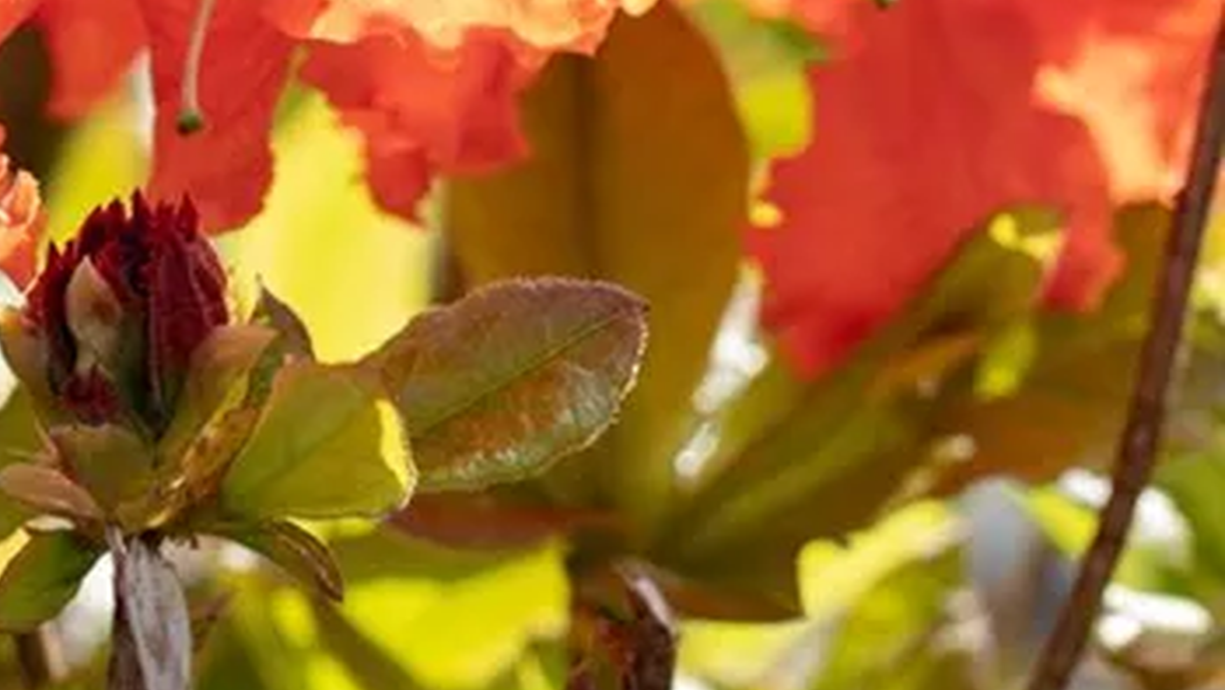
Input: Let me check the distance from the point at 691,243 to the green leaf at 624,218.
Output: about 5 millimetres
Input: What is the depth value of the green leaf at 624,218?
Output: about 357 millimetres
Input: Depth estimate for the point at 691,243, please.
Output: about 358 millimetres
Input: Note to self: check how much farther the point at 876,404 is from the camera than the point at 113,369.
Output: about 75 millimetres
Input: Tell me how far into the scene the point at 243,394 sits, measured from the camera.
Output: about 282 millimetres
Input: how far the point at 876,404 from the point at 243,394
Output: about 86 millimetres
